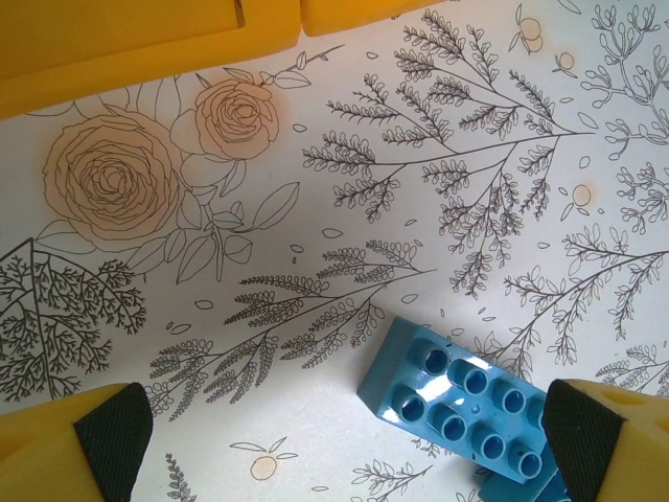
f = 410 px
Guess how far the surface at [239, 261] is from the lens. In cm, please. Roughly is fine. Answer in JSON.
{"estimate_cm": 13}

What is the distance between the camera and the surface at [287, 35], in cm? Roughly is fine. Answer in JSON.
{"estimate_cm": 11}

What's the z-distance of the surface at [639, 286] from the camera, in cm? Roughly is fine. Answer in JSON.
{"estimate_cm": 17}

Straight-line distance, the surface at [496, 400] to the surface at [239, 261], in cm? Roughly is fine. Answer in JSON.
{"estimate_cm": 10}

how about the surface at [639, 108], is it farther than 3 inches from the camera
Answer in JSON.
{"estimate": true}

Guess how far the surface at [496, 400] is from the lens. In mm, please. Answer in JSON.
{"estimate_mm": 133}

